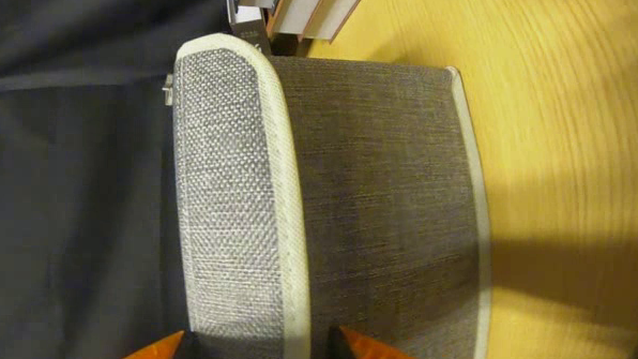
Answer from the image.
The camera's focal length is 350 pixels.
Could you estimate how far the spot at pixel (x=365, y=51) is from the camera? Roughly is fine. 0.33 m.
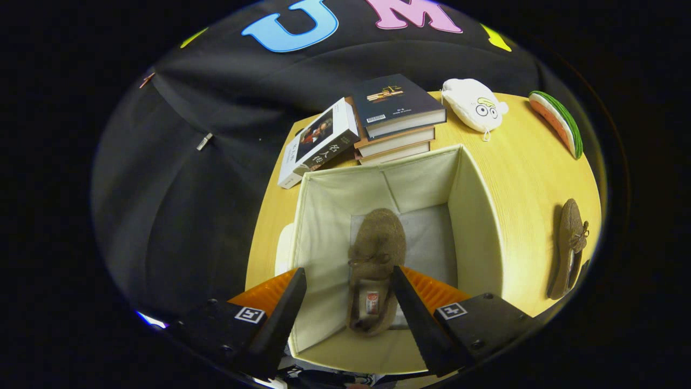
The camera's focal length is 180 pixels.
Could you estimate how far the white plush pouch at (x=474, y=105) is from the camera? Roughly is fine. 0.27 m.
